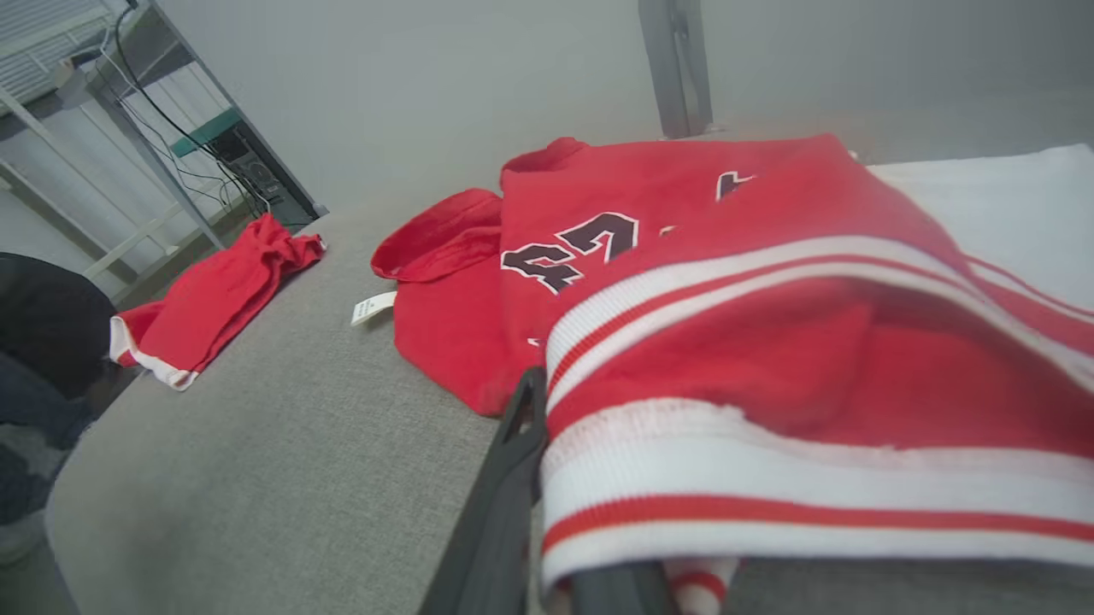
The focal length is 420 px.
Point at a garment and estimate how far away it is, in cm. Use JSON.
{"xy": [173, 334], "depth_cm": 38.2}
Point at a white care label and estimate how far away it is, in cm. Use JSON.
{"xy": [381, 301], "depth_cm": 27.5}
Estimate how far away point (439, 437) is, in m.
0.187
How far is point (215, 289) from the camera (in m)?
0.393
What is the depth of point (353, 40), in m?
0.710
